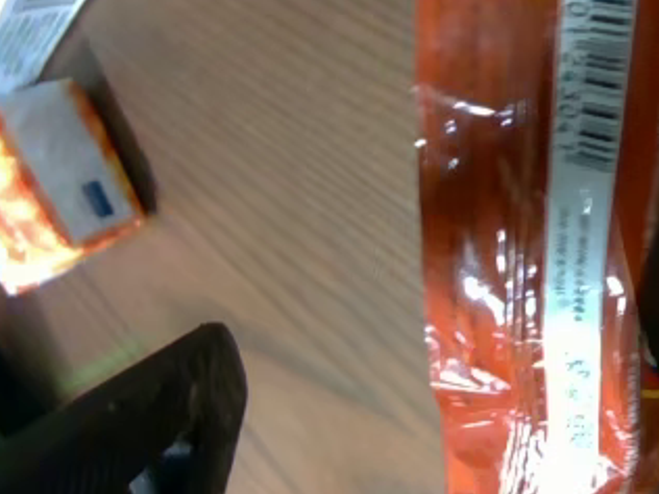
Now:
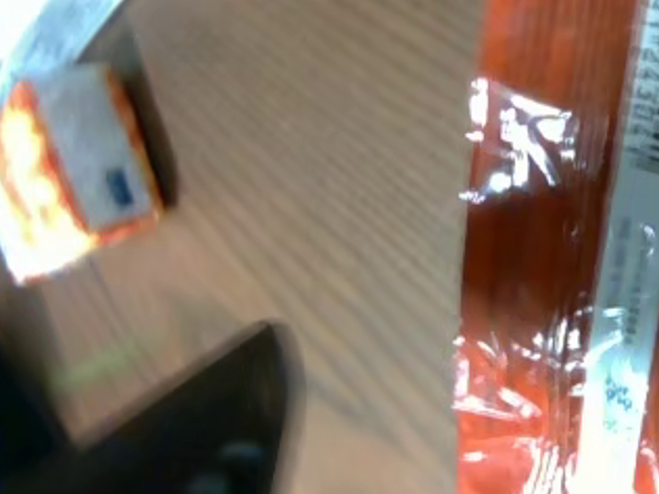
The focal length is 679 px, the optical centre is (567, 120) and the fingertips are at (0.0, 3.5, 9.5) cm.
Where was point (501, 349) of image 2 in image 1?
[467, 331]
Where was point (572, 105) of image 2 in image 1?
[504, 106]
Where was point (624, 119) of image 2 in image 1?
[553, 119]
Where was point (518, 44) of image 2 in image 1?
[448, 55]
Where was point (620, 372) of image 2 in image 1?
[575, 346]
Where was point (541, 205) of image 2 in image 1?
[486, 200]
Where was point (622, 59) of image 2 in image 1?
[545, 64]
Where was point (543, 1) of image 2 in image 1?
[467, 13]
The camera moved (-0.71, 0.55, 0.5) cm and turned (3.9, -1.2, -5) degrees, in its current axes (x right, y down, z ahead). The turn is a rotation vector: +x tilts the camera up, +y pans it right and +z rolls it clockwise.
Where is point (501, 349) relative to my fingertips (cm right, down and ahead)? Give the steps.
Same point in image 1: (467, 331)
Lens distortion: small
Without the rotation = (467, 331) rotated by (-3.9, 1.2, 5) degrees = (459, 373)
Disparity in x = 459 - 501 = -42 px
Pixels from centre = 459 - 567 = -108 px
Depth = (focal length * move right - pixels from centre * move ahead) / disparity = (679 * (-0.71) - (-108) * 0.5) / (-42) = (-482.09 - (-54)) / (-42) = -428.09 / (-42) = 10.2 cm
Right of the camera = (x - centre x) * depth / focal length = (501 - 567) * 10.2 / 679 = -1.0 cm
Down from the camera = (y - centre y) * depth / focal length = (349 - 120) * 10.2 / 679 = 3.4 cm
Offset = (right, down, depth) - fingertips = (-1.0, 3.4, 10.2) - (0.0, 3.5, 9.5) = (-1.0, -0.1, 0.7) cm
Between the fingers? maybe
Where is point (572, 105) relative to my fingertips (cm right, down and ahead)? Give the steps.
Same point in image 1: (504, 106)
Lens distortion: small
Without the rotation = (504, 106) rotated by (-3.9, 1.2, 5) degrees = (518, 147)
Disparity in x = 518 - 572 = -54 px
Pixels from centre = 518 - 567 = -49 px
Depth = (focal length * move right - pixels from centre * move ahead) / disparity = (679 * (-0.71) - (-49) * 0.5) / (-54) = (-482.09 - (-24.5)) / (-54) = -457.59 / (-54) = 8.5 cm
Right of the camera = (x - centre x) * depth / focal length = (572 - 567) * 8.5 / 679 = 0.1 cm
Down from the camera = (y - centre y) * depth / focal length = (105 - 120) * 8.5 / 679 = -0.2 cm
Offset = (right, down, depth) - fingertips = (0.1, -0.2, 8.5) - (0.0, 3.5, 9.5) = (0.1, -3.7, -1.0) cm
Between the fingers? no
